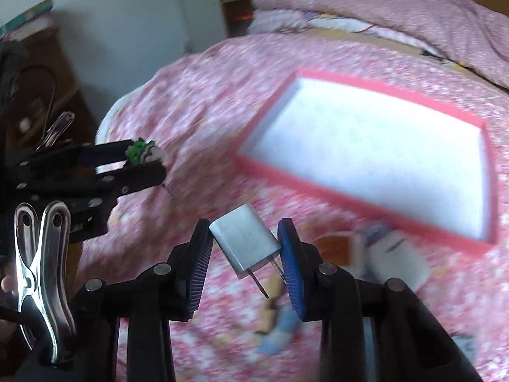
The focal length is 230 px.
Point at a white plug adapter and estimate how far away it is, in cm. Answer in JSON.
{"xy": [246, 242], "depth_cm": 10.5}
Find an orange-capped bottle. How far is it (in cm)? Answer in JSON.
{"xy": [338, 246], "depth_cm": 14.7}
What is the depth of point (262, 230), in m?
0.108
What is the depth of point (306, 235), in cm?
19.4
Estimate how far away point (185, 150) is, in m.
0.304
